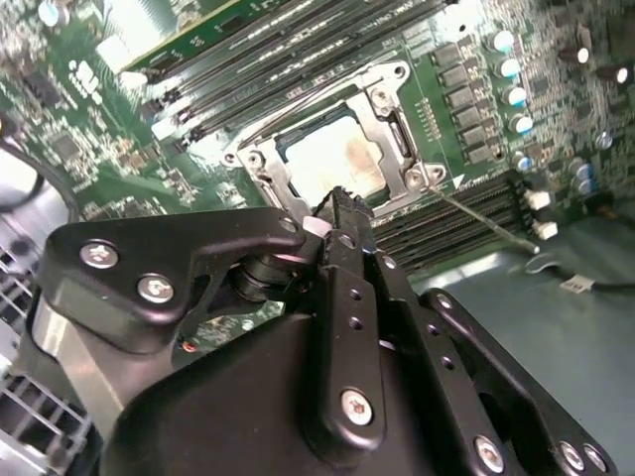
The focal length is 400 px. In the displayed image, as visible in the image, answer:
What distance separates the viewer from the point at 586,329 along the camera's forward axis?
173 mm

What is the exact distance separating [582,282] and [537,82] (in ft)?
0.33

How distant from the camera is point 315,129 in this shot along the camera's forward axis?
191mm

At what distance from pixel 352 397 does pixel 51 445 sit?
0.784ft

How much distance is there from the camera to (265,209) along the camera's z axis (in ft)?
0.37

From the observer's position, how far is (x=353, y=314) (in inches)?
3.31

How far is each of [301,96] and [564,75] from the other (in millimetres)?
125

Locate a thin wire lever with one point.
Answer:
(486,220)

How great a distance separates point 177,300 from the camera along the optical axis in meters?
0.07

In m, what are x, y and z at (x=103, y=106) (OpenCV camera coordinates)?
(-0.105, -0.064, 0.193)

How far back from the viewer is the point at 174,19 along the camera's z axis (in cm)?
17.4

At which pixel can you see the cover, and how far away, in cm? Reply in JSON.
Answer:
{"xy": [389, 104], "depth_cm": 18.8}

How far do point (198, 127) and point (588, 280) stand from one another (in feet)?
0.68

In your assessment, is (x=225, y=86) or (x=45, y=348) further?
(x=225, y=86)

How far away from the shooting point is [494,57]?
7.06 inches

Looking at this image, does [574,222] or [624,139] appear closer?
[624,139]

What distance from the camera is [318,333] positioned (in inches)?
3.09

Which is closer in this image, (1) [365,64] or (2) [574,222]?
(1) [365,64]

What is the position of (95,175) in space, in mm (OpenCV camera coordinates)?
(-119, -33, 212)
